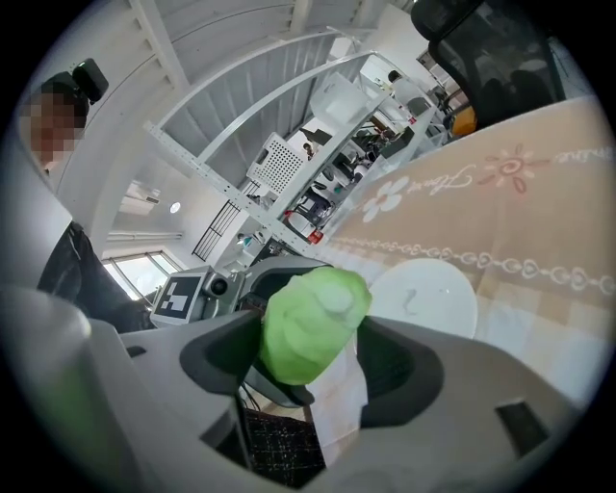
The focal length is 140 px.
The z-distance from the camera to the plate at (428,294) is 5 in.
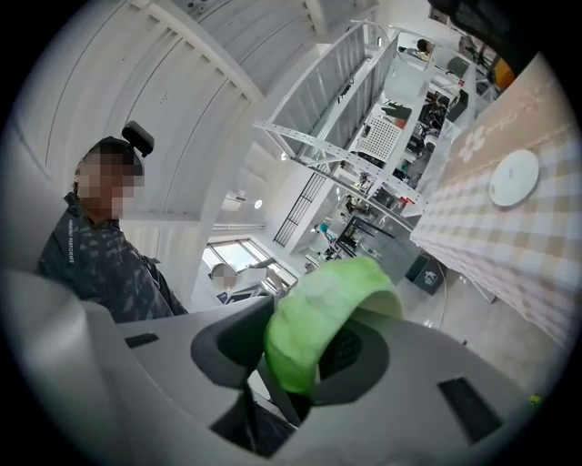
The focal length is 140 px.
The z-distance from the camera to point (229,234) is 219 in.
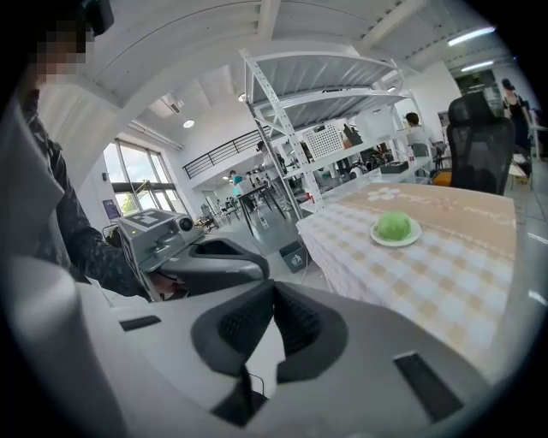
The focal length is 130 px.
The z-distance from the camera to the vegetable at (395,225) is 11 in.
